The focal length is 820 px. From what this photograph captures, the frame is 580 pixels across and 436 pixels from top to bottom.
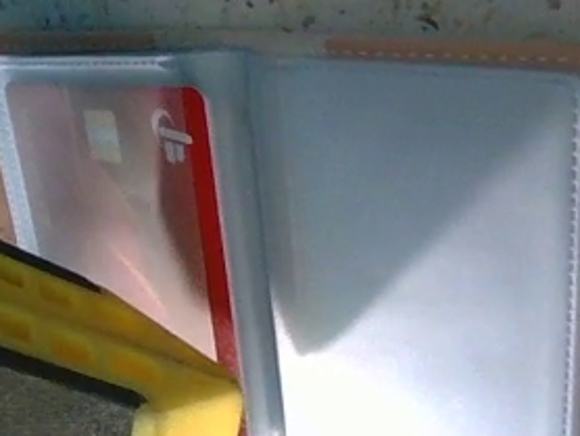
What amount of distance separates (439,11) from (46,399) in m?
0.086

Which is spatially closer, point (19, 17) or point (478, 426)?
point (478, 426)

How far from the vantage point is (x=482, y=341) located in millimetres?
138

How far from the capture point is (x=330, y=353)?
15.5cm

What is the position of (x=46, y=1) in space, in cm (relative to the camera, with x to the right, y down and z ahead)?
(-5.2, -4.7, 17.8)

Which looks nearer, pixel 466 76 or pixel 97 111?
pixel 466 76

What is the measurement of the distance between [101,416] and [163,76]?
6.4cm

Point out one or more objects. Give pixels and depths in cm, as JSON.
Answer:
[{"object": "red card", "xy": [195, 188], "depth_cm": 15.8}, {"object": "card holder", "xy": [420, 232], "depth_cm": 13.7}]

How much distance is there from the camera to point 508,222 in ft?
0.420

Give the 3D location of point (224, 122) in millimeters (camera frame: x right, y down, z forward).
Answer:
(-12, -18, 151)

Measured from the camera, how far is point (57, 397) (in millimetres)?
118

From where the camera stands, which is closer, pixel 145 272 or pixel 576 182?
pixel 576 182

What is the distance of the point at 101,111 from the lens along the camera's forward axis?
0.164 m

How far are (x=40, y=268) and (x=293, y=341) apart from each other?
5.1 centimetres

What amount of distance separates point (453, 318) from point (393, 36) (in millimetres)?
49

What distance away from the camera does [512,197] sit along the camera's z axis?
4.96 inches

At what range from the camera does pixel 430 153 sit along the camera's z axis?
0.129 m

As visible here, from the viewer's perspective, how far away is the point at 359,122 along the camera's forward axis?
13.4 centimetres
